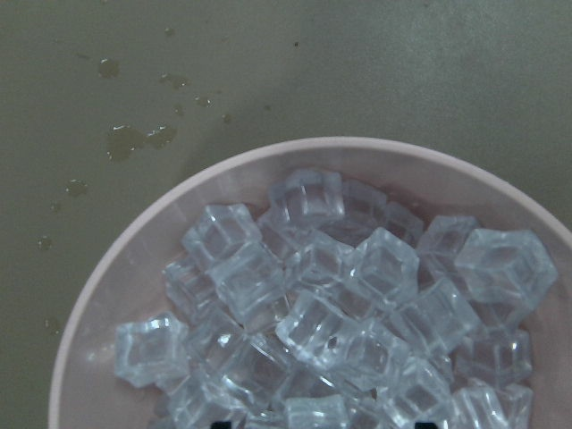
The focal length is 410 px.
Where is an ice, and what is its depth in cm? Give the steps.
Pixel: (149, 350)
Opposite edges: (144, 322), (158, 380)
Apparent span = √((158 − 144)² + (380 − 322)²) = 60 px
Actual span ≈ 2.5 cm
Depth = focal length × actual span / apparent span = 410 × 2.5 / 60 = 17.1 cm
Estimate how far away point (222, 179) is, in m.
0.147
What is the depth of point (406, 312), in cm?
16.8
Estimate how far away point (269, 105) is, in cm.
23.6
